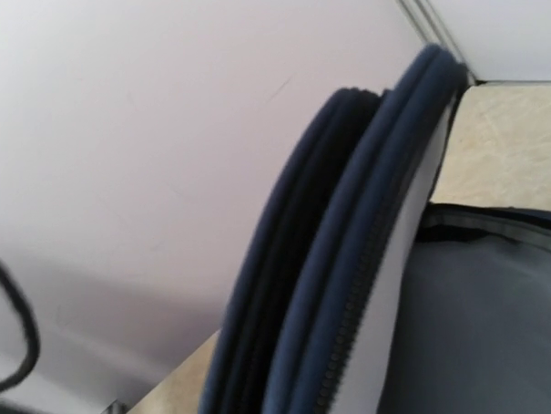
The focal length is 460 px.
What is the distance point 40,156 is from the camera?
1.823ft

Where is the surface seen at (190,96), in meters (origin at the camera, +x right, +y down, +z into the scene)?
(-0.114, -0.149, 0.610)

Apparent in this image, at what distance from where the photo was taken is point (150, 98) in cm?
59.1

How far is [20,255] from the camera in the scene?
567 mm

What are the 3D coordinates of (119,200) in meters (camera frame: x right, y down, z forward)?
(-0.208, -0.009, 0.601)

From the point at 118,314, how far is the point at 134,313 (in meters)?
0.022

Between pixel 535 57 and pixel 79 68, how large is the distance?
1.914 ft

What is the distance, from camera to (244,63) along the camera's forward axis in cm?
62.7

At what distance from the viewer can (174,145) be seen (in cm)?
61.3

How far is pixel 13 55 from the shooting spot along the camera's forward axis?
52.0 cm

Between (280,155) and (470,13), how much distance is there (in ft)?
1.088

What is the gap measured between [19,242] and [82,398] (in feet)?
0.826

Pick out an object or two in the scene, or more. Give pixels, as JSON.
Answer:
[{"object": "dark zip", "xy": [343, 337]}]

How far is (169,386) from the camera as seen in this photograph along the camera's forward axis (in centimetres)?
59.3

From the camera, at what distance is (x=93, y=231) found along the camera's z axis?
59.6 centimetres
